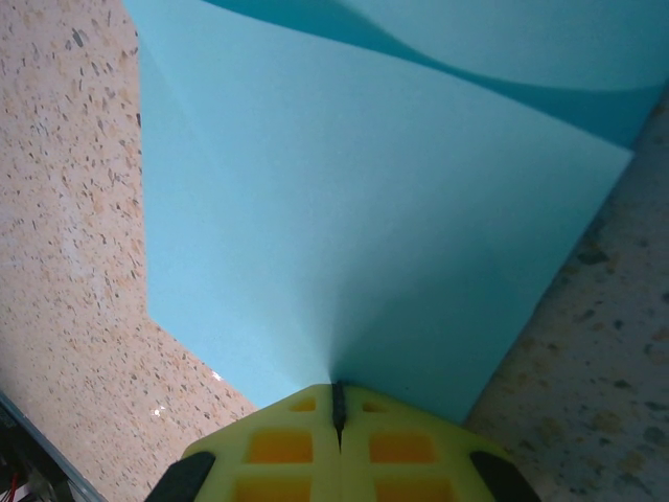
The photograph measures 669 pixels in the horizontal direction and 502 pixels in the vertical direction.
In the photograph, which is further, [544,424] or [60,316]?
[60,316]

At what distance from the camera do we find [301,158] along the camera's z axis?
0.077m

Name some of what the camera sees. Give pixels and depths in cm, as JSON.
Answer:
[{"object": "paper", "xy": [366, 209], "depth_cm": 7.2}]

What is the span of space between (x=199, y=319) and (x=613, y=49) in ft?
0.361

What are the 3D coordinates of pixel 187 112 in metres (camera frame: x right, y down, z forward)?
(-0.033, -0.032, 0.092)

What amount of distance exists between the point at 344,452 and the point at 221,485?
0.019 m

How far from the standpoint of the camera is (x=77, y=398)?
0.717 feet

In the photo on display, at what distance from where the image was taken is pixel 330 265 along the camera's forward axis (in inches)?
3.20

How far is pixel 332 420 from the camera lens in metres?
0.072

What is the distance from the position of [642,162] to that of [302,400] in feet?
0.222

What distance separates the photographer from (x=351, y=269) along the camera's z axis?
0.257ft

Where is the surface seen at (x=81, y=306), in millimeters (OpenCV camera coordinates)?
(-107, 22, 171)

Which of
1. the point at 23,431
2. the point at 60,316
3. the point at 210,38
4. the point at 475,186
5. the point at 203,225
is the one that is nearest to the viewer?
the point at 475,186

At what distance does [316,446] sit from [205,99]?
0.072 metres

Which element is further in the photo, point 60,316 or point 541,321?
point 60,316

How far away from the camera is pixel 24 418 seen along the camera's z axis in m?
0.323

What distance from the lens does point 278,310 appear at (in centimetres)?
9.5

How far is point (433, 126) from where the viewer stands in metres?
0.061
